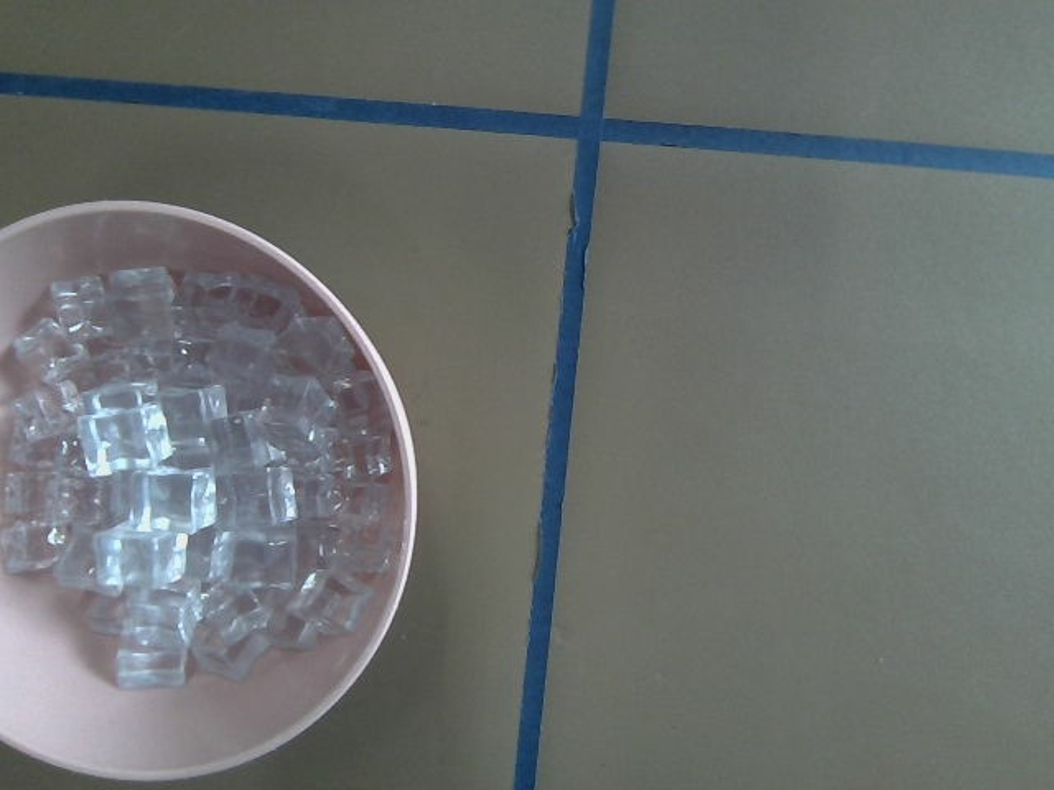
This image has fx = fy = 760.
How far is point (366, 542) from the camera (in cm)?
30.6
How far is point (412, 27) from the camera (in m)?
0.344
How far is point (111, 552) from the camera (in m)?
0.307
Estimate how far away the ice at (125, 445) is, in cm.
30.4
